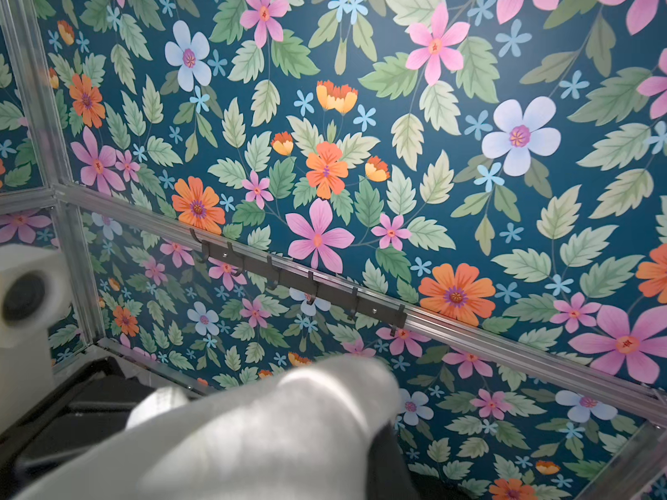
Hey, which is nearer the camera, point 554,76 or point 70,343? Point 554,76.
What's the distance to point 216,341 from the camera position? 70.8 cm.
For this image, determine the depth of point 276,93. 42.3 cm.
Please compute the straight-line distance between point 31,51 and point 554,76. 85.3 cm.
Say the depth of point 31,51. 55.0 cm.
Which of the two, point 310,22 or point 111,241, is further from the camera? Point 111,241.
